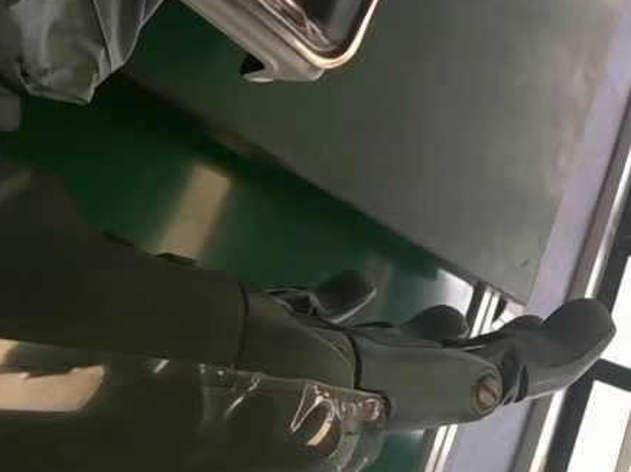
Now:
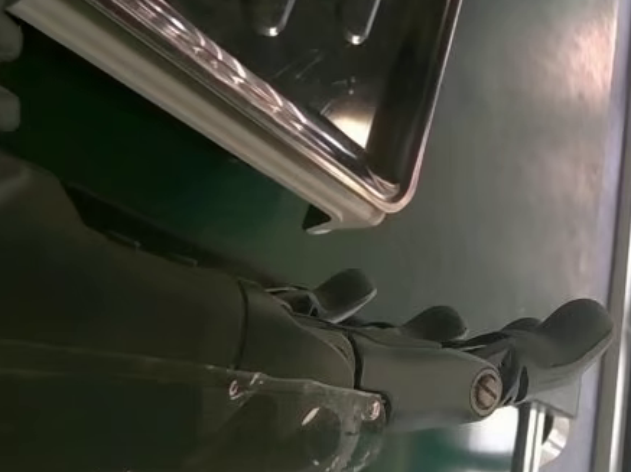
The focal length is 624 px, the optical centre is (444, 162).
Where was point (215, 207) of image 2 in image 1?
[149, 35]
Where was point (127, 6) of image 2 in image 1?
out of view
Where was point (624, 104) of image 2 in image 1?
out of view
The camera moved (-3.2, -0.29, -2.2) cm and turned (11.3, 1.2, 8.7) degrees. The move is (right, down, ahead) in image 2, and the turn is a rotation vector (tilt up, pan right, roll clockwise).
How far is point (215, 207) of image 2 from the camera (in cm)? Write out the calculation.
Match in image 1: (149, 35)
Lens distortion: small
With the camera's turn undone = (149, 35) rotated by (-11.3, -1.2, -8.7) degrees = (130, 205)
Shift in x = 130 - 215 = -85 px
Pixels from centre = 130 - 444 = -314 px
Depth = (focal length * move right - pixels from centre * move ahead) / shift = (624 * (-3.2) - (-314) * (-2.2)) / (-85) = (-1996.8 - 690.8) / (-85) = -2687.6 / (-85) = 31.6 cm
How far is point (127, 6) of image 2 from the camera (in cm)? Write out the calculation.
Match in image 1: out of view, so can't triangulate
Depth: about 19.1 cm
